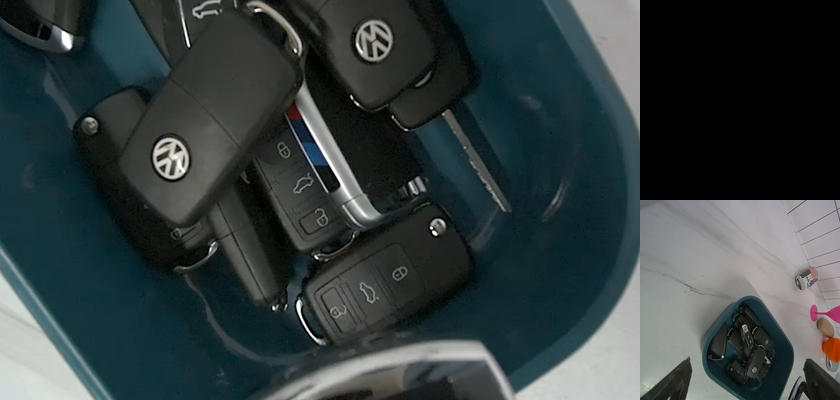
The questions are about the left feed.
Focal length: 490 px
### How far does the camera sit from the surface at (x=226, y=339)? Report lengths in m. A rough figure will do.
Approximately 0.20m.

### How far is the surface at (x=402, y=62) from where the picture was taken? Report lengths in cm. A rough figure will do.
Approximately 16cm.

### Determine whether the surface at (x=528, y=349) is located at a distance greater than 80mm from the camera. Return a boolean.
True

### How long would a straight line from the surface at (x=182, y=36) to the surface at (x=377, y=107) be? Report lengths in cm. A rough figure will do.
Approximately 7cm.

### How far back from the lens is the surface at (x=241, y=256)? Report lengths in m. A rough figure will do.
Approximately 0.17m.

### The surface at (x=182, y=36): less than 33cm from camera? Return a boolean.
True

